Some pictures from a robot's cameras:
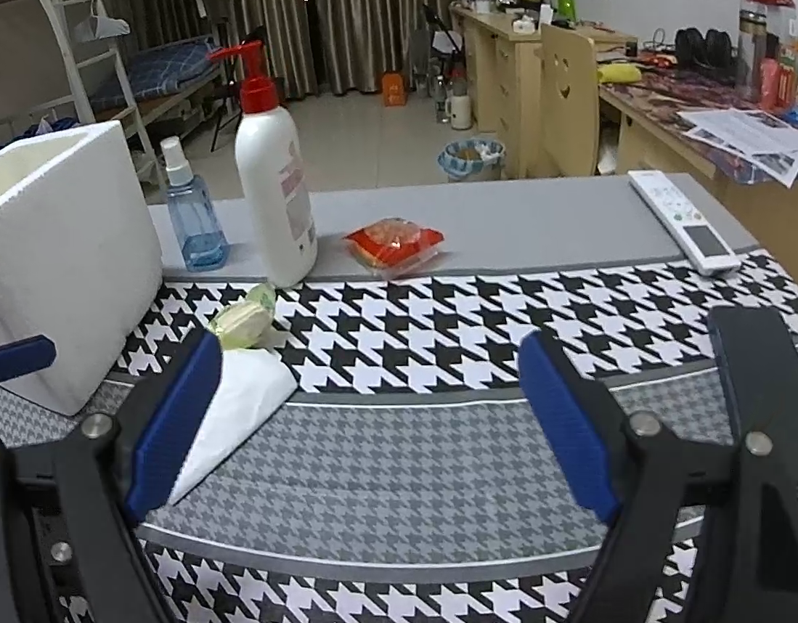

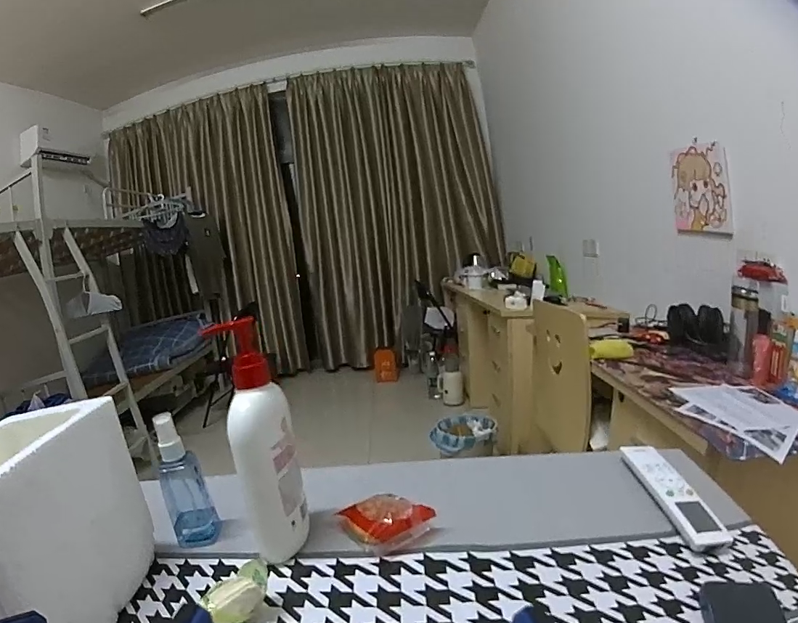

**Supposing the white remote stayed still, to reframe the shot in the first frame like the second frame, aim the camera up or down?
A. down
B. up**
B.

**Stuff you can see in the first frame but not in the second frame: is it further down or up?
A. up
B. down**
B.

